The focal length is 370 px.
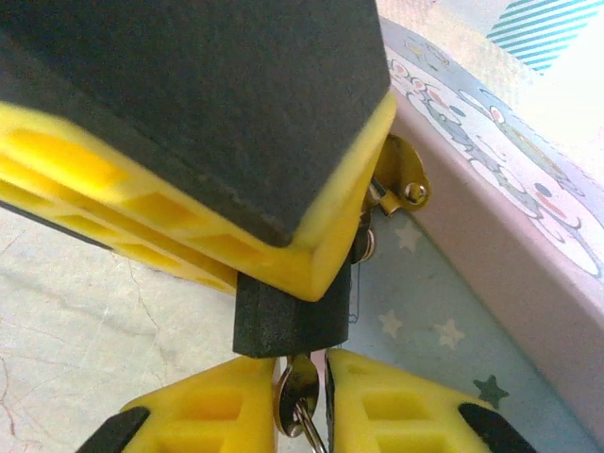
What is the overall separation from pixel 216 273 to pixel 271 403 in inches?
1.07

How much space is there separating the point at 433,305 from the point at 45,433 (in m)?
0.124

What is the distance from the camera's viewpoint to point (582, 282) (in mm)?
71

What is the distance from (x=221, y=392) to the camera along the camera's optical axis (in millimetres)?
71

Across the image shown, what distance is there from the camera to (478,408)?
6.3 centimetres

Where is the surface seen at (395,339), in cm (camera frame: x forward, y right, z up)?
(9.9, 2.6, -3.0)

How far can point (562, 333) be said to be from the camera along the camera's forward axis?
72mm

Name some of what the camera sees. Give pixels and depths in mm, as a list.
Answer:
- padlock (293, 316): 71 mm
- key (299, 389): 84 mm

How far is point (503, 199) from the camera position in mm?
80

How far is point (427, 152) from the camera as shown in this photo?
87mm

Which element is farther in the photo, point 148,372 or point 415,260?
point 148,372

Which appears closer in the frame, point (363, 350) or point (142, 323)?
point (363, 350)

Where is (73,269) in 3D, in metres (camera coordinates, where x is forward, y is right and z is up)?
(0.147, -0.090, -0.017)

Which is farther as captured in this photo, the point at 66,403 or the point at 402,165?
the point at 66,403

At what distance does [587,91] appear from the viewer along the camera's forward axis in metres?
0.430

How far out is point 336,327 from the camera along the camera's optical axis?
3.21 inches

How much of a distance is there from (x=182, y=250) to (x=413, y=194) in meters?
0.057

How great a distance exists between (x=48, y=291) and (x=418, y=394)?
137 millimetres
